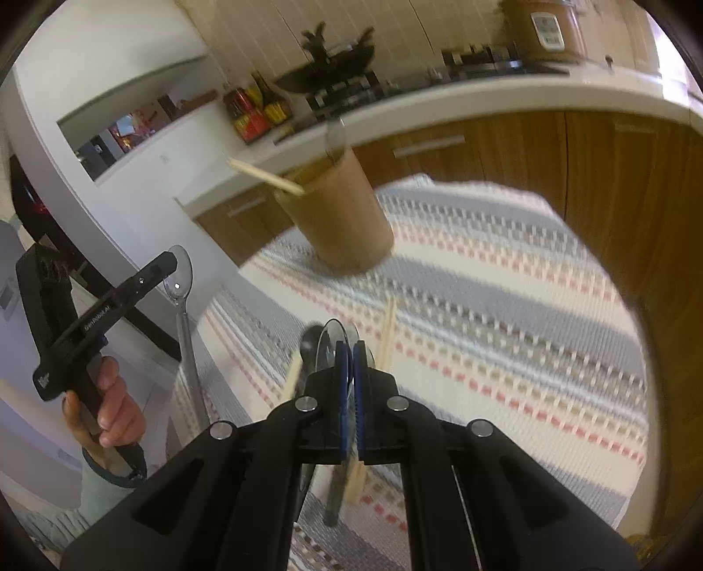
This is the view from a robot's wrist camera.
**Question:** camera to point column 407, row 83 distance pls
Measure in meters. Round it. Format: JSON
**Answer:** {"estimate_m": 0.52}

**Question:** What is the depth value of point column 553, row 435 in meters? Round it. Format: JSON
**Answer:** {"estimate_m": 0.13}

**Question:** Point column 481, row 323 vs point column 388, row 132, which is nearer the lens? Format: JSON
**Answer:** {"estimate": "point column 481, row 323"}

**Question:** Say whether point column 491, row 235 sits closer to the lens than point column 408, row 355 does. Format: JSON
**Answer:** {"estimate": false}

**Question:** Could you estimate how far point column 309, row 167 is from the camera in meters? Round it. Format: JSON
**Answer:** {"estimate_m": 0.30}

